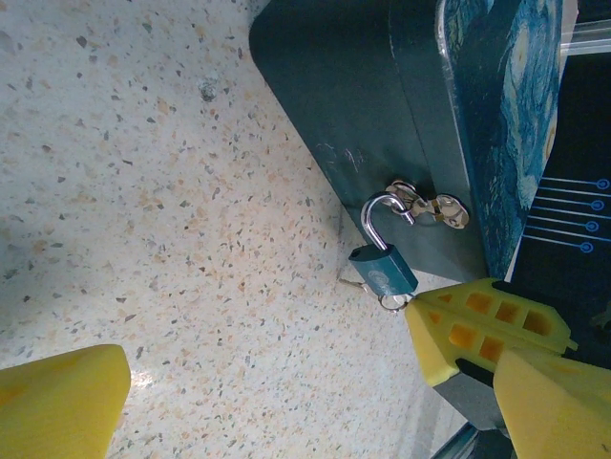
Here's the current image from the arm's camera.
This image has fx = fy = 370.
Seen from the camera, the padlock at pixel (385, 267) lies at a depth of 17cm.
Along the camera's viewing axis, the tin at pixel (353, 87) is 12cm out.
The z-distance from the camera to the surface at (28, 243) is 10cm.
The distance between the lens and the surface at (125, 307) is 12cm.
